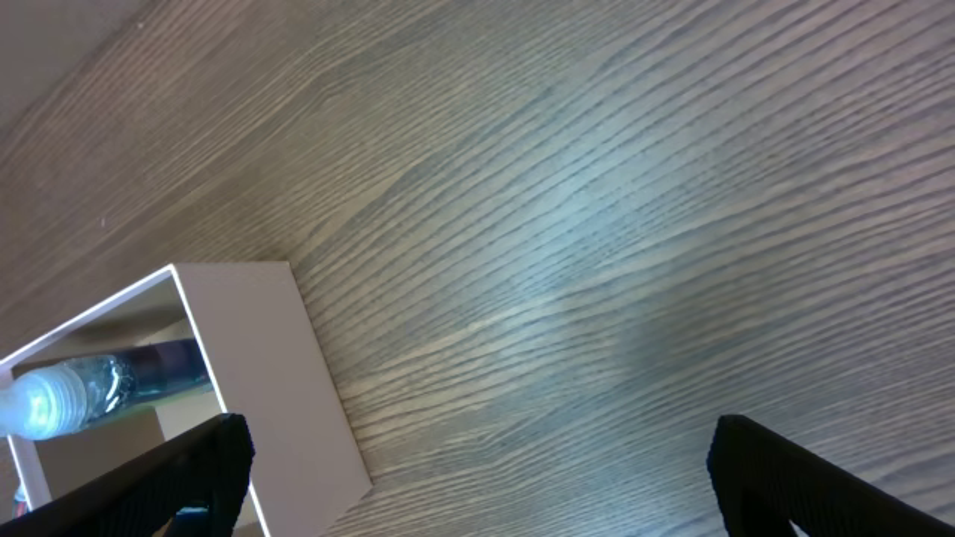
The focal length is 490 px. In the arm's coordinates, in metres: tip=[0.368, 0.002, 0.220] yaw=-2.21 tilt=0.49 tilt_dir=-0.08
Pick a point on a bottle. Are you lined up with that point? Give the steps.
Bottle: pixel (67, 396)
Spot straight below the gripper: (572, 314)
Offset right in the picture ~ -0.288 m
Offset up in the picture ~ -0.047 m
Picture right, in the arm's axes = (cos(yaw), sin(yaw)) = (cos(-2.21), sin(-2.21)) = (-0.597, -0.803)
Picture up, in the arm's axes = (-sin(yaw), cos(yaw)) = (0.803, -0.597)
Move = offset right * picture right + offset up * picture up = -0.288 * (-0.597, -0.803) + (-0.047) * (0.803, -0.597) = (0.134, 0.259) m
New position = tip + move = (0.368, 0.002) + (0.134, 0.259) = (0.502, 0.261) m
Length of the move = sqrt(0.134**2 + 0.259**2) = 0.292 m
Lined up (within 0.02 m)? 0.292 >= 0.02, so no
